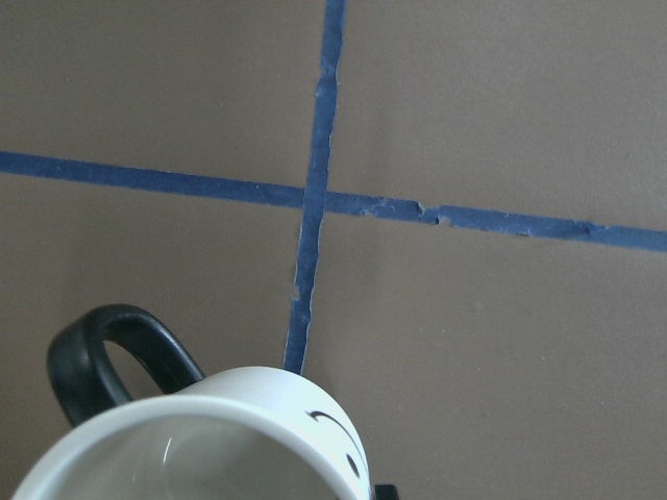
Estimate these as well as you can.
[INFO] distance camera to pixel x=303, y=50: 22.5 cm.
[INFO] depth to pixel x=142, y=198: 22.3 cm.
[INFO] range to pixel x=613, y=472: 22.1 cm.
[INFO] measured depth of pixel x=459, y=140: 22.4 cm.
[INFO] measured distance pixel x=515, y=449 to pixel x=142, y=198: 20.6 cm.
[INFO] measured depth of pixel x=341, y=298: 22.2 cm.
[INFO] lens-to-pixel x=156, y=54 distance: 22.5 cm.
